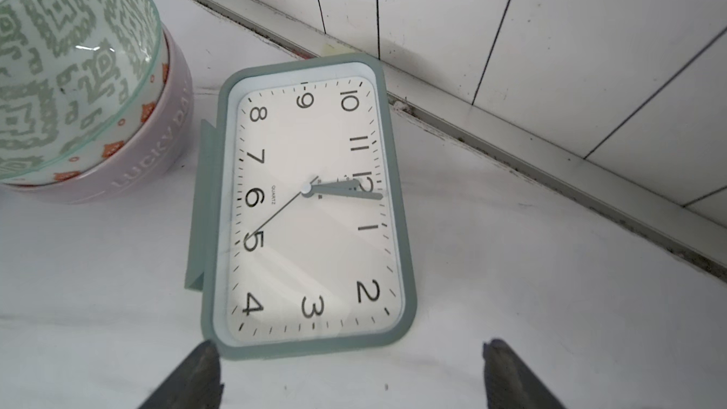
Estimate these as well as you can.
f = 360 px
Give the lateral move that would center the gripper on the clock at (298, 239). I need it in cm. Just the number. Positive means right.
-2.9
What forward distance along the tool axis separates the fingertips from the clock at (298, 239) in cm? Just the number.
8.0
